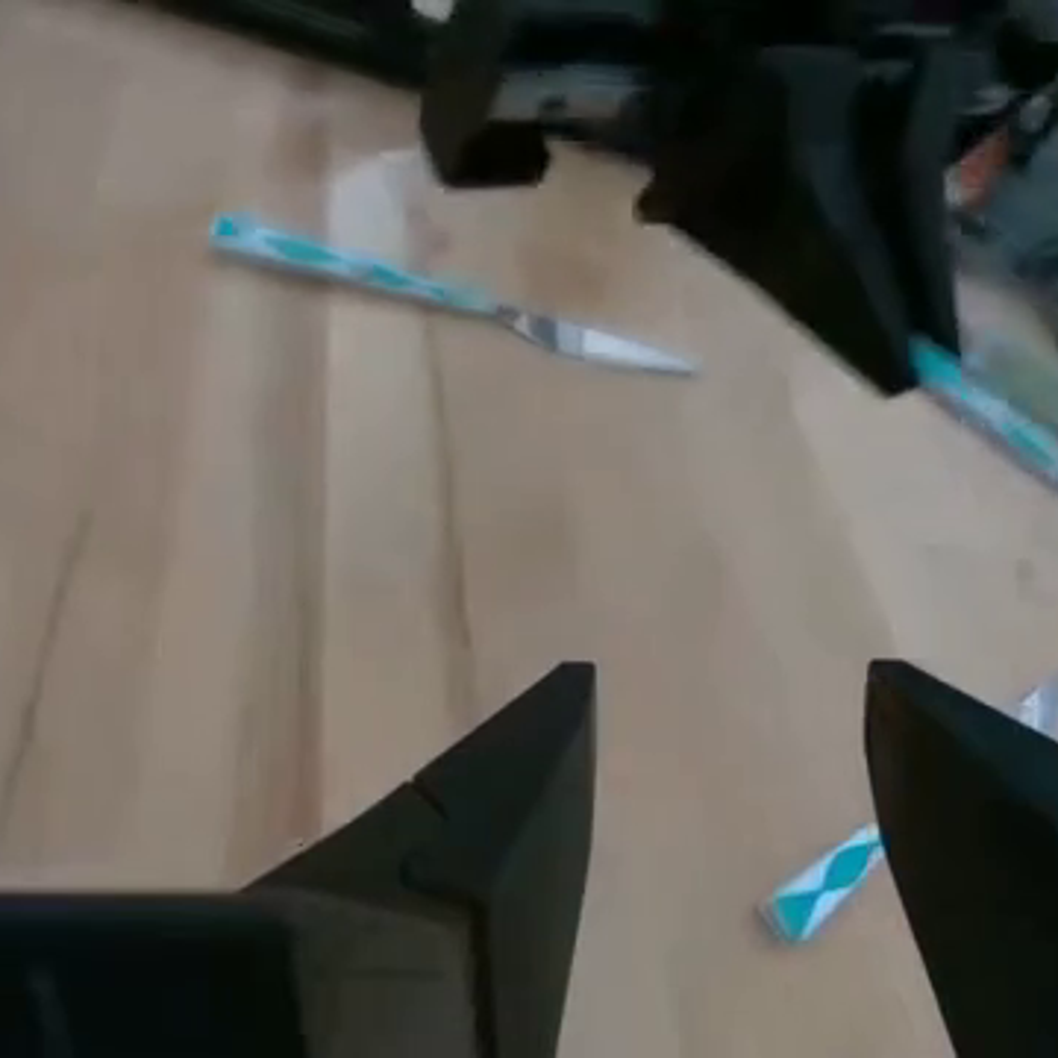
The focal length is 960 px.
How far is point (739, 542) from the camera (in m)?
0.406
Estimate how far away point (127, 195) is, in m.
0.391
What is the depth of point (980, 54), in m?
0.228
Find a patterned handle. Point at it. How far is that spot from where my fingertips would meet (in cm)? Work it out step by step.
Where the fingertips would meet: pixel (729, 697), depth ~ 10.9 cm
Patterned handle: pixel (242, 236), depth ~ 40.4 cm
Ahead = object depth - fingertip depth = 40.4 - 10.9 = 29.5 cm
Right of the fingertips ~ -17.8 cm
Down from the fingertips ~ -14.5 cm
Straight-line distance = sqrt(ahead**2 + right**2 + down**2) = sqrt(29.5**2 + (-17.8)**2 + (-14.5)**2) = 37.4 cm
